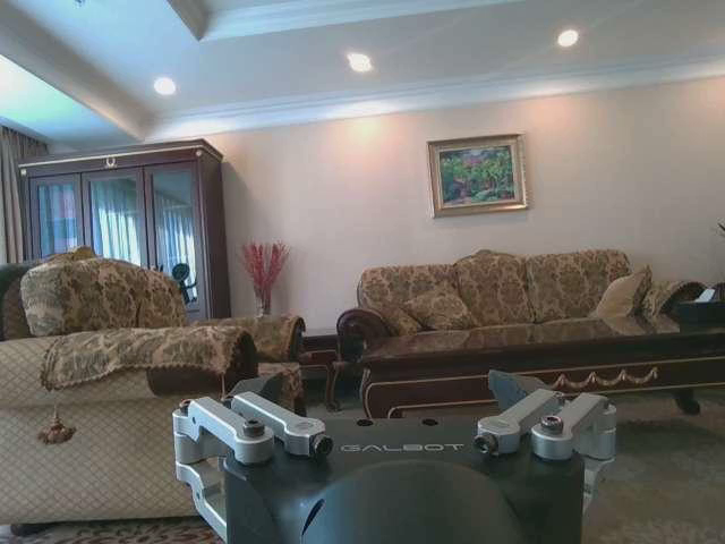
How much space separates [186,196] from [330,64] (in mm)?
1457

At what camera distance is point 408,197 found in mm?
3638

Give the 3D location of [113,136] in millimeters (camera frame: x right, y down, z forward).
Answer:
(-2079, -1190, 3668)

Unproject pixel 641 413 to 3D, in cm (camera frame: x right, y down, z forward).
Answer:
(144.2, 69.3, 229.2)

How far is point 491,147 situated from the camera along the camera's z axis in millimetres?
3590

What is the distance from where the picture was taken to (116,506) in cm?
140.8

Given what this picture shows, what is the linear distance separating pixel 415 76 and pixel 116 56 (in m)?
2.134

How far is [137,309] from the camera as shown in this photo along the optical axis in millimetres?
1888

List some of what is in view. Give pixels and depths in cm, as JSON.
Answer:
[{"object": "dark table", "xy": [532, 363], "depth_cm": 156.3}]

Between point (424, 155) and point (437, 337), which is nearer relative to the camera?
point (437, 337)

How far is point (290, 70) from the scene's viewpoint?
129.03 inches

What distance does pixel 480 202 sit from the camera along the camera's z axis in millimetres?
3589

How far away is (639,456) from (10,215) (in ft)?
14.067

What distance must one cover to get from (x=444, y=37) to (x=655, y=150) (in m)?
1.949

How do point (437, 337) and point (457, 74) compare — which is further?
point (457, 74)

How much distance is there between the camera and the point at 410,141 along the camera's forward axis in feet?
12.004

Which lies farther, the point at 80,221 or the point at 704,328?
the point at 80,221

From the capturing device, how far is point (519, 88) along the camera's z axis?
360.9cm
